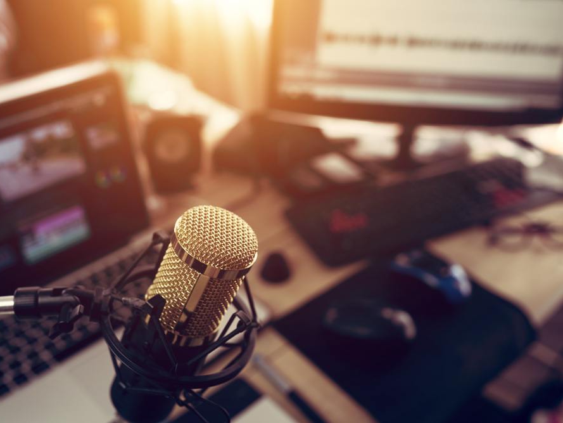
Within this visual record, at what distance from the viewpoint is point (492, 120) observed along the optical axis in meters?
0.97

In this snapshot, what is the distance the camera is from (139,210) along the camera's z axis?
0.83m

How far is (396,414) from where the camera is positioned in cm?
61

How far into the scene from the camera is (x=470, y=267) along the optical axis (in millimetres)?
845

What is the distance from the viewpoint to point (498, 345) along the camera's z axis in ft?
2.29

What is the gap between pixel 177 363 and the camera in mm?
320

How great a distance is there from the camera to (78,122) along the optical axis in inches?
27.5

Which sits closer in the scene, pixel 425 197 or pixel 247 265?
pixel 247 265

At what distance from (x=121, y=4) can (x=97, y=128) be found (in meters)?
1.59

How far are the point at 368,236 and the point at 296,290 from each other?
168mm

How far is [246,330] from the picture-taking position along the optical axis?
343 millimetres

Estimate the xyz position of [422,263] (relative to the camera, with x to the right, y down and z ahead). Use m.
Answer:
(0.22, 0.08, 0.76)

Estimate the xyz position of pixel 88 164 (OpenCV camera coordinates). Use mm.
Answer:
(-294, -71, 736)

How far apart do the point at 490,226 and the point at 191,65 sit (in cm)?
95

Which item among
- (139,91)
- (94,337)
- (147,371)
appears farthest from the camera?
(139,91)

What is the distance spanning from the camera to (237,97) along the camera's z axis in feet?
4.64

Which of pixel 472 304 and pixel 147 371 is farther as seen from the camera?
pixel 472 304

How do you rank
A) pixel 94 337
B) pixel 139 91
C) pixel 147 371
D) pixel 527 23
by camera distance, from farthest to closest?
pixel 139 91
pixel 527 23
pixel 94 337
pixel 147 371

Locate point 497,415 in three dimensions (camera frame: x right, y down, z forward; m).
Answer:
(0.43, 0.40, 0.97)

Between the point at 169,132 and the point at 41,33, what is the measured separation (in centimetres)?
153

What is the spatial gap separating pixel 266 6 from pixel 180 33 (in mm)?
359

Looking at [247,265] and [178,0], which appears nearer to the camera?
[247,265]

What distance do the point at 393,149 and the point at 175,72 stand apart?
739mm
